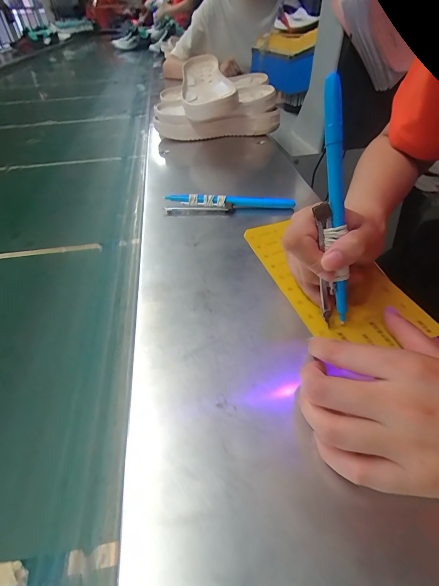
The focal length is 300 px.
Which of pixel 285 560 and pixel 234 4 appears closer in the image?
pixel 285 560

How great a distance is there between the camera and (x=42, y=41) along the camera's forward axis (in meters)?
1.547

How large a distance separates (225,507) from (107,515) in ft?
0.257

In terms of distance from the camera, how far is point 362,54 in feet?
1.669

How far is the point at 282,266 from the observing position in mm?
298

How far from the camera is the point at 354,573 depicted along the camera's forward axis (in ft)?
0.453

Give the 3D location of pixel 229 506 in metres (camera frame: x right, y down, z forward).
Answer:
(0.006, 0.115, 0.159)

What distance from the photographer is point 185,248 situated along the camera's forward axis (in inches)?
13.09

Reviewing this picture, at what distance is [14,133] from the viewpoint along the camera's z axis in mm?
727

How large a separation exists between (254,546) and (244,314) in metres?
0.154

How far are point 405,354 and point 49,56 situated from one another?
218.7 centimetres

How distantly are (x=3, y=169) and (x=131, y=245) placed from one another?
1.287ft

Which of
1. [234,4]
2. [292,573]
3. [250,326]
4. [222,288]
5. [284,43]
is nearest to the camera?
[292,573]

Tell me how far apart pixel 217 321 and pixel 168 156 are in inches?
16.38

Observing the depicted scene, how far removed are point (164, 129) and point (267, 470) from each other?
57.6 cm

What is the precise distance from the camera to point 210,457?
0.178 m

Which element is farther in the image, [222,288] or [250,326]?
[222,288]

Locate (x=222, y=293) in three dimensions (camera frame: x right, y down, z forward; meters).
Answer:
(0.003, 0.001, 0.280)

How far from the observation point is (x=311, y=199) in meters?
0.735

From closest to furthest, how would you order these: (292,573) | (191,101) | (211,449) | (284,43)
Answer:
(292,573) < (211,449) < (191,101) < (284,43)

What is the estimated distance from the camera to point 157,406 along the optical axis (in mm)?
202

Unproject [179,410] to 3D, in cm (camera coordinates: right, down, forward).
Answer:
(-2.7, 7.9, 20.0)
